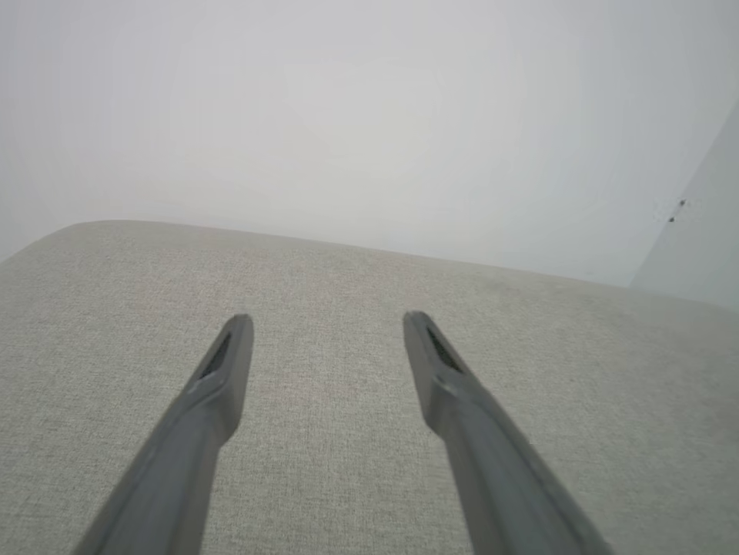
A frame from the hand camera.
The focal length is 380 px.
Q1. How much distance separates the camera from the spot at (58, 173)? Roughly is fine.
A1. 23 inches

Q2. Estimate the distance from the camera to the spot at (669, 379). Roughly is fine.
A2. 15 inches

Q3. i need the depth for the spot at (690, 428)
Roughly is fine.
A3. 13 inches

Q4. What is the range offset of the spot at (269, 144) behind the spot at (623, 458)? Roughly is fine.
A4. 13 inches

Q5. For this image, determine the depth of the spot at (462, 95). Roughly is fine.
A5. 24 inches

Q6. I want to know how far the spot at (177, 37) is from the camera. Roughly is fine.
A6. 20 inches

